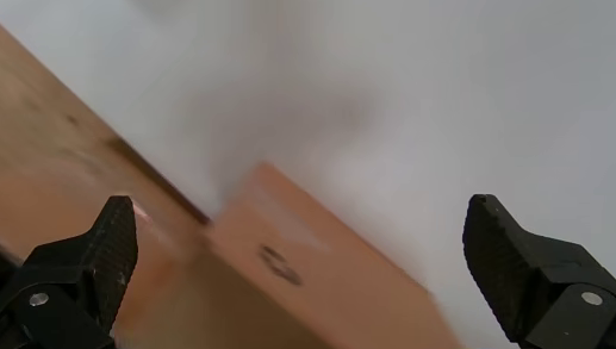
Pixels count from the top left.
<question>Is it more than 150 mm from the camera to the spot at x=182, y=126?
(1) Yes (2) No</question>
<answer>(1)</answer>
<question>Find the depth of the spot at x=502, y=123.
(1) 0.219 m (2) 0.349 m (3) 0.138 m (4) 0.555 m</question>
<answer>(2)</answer>
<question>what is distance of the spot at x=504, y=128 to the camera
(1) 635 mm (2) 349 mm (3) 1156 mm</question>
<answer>(2)</answer>
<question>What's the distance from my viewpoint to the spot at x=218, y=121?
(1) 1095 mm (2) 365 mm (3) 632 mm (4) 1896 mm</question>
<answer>(2)</answer>
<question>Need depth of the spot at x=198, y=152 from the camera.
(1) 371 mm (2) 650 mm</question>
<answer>(1)</answer>
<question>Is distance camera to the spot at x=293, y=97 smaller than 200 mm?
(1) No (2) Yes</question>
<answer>(1)</answer>
